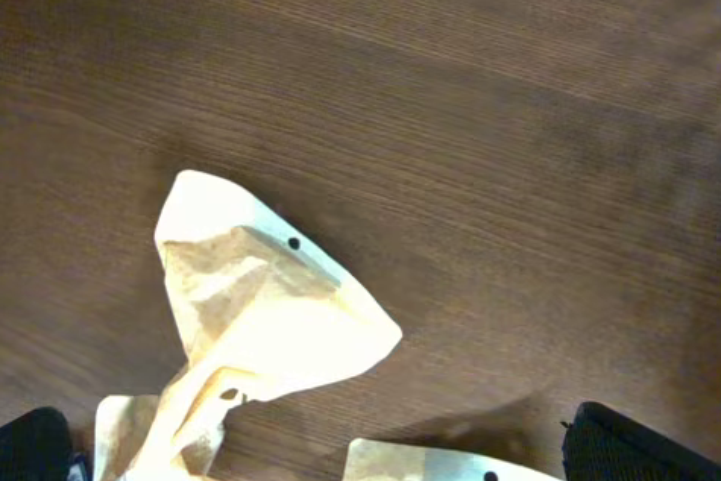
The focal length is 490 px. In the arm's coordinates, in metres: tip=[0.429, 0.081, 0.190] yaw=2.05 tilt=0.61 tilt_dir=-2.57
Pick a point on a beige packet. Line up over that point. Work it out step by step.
Beige packet: at (286, 326)
Spot straight below the gripper: (347, 370)
Offset right in the picture ~ -0.031 m
Offset up in the picture ~ 0.022 m
Picture right, in the arm's axes = (cos(yaw), sin(yaw)) = (cos(2.05), sin(2.05)) = (-0.461, 0.887)
Picture up, in the arm's axes = (-sin(yaw), cos(yaw)) = (-0.887, -0.461)
Move = offset right * picture right + offset up * picture up = -0.031 * (-0.461, 0.887) + 0.022 * (-0.887, -0.461) = (-0.005, -0.038) m
Goal = tip + move = (0.429, 0.081) + (-0.005, -0.038) = (0.424, 0.043) m
Distance to move = sqrt((-0.005)**2 + (-0.038)**2) = 0.038 m
Lined up already (within 0.02 m)? 0.038 >= 0.02, so no
